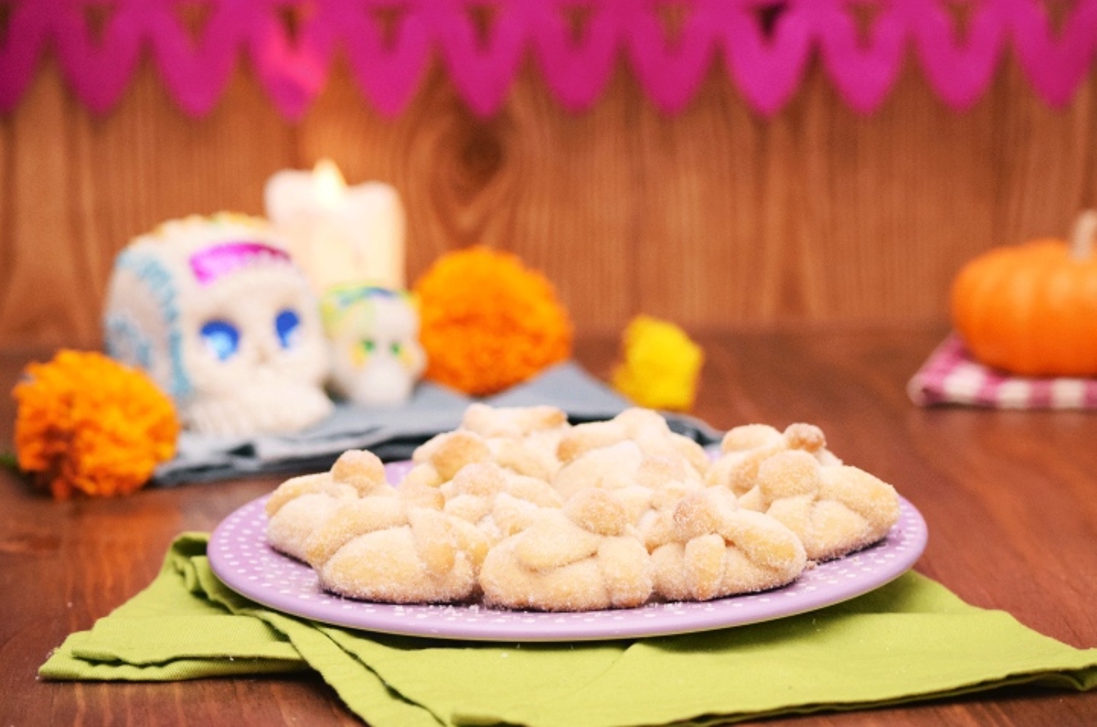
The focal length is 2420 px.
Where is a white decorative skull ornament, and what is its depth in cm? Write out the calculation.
Pixel: (220, 323)
Edges: (137, 238), (314, 421)
Size in pixels = sqrt((314 - 137)**2 + (421 - 238)**2) = 255 px
Actual size ~ 13.1 cm
Distance from the camera = focal length * actual size / size in pixels = 2420 * 13.1 / 255 = 124.3 cm
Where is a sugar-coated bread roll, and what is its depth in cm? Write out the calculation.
Pixel: (570, 560)
Edges: (480, 578), (643, 547)
Size in pixels = sqrt((643 - 480)**2 + (578 - 547)**2) = 166 px
Actual size ~ 6.1 cm
Distance from the camera = focal length * actual size / size in pixels = 2420 * 6.1 / 166 = 88.9 cm
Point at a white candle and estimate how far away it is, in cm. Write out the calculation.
Pixel: (339, 226)
Edges: (267, 180), (402, 269)
Size in pixels = sqrt((402 - 267)**2 + (269 - 180)**2) = 162 px
Actual size ~ 9.2 cm
Distance from the camera = focal length * actual size / size in pixels = 2420 * 9.2 / 162 = 137.4 cm
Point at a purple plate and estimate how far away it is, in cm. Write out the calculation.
Pixel: (543, 627)
Edges: (214, 572), (902, 572)
Size in pixels = 902 - 214 = 688 px
Actual size ~ 25.4 cm
Distance from the camera = focal length * actual size / size in pixels = 2420 * 25.4 / 688 = 89.3 cm
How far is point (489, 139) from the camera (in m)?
1.596
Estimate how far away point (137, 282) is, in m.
1.250
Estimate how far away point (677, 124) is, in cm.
159.8
